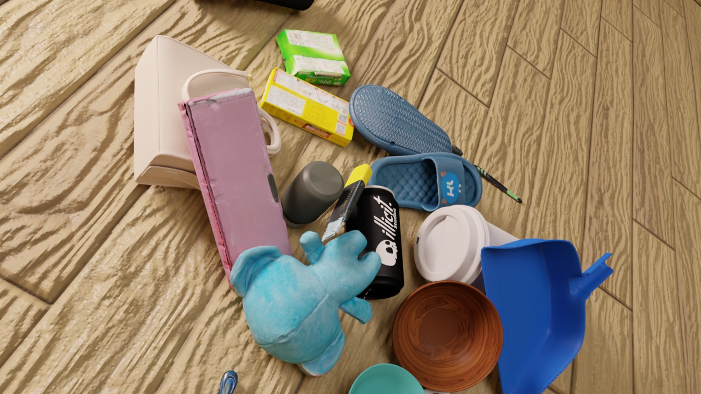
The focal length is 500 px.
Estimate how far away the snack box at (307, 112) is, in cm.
79.8
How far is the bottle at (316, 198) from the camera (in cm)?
66.9
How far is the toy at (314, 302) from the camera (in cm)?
61.5
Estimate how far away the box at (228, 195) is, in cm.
60.0
